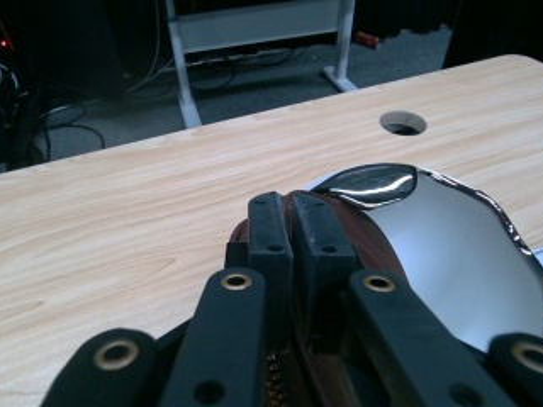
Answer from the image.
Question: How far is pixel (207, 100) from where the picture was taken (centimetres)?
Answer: 172.4

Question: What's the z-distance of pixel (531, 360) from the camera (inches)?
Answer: 2.3

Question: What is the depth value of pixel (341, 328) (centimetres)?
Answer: 7.8

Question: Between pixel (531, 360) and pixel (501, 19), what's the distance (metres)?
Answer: 1.475

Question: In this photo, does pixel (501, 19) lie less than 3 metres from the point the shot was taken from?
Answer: yep

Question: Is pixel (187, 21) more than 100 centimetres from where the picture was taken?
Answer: yep

